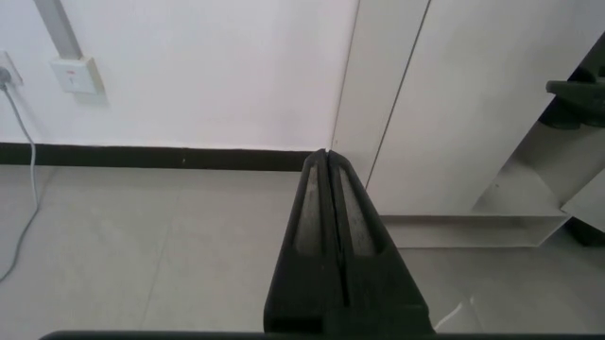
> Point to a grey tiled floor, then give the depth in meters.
(141, 246), 0.56 m
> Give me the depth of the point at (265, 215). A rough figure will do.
0.63 m or so.
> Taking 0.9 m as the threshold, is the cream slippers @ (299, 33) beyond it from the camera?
I'd need a view that shows the cream slippers, and this one doesn't.
